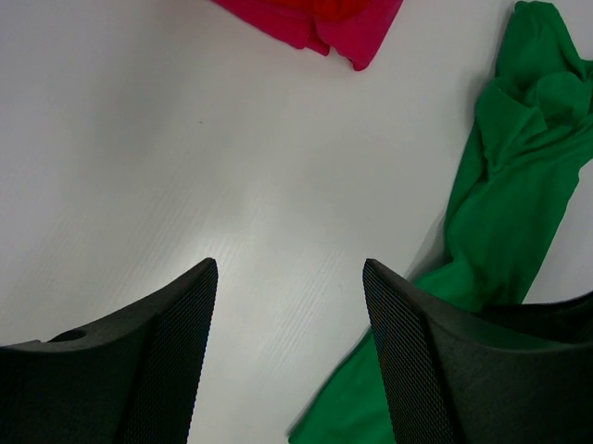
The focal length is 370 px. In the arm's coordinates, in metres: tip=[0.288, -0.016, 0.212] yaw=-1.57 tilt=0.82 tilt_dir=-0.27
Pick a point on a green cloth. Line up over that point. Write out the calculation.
Green cloth: pixel (530, 142)
Where the gripper would land: (230, 223)
Gap right in the image ~ 0.312 m
Gap up in the image ~ 0.083 m
Image right, in the arm's axes = (cos(yaw), sin(yaw)) = (cos(-1.57), sin(-1.57)) = (0.001, -1.000)
Image up, in the arm's axes = (-sin(yaw), cos(yaw)) = (1.000, 0.001)
Move = gap right * image right + gap up * image up = 0.312 * (0.001, -1.000) + 0.083 * (1.000, 0.001) = (0.083, -0.312) m
New position = tip + move = (0.288, -0.016) + (0.083, -0.312) = (0.371, -0.328) m
Distance to move = sqrt(0.083**2 + (-0.312)**2) = 0.323 m
Already lined up (within 0.02 m)? 0.323 >= 0.02, so no
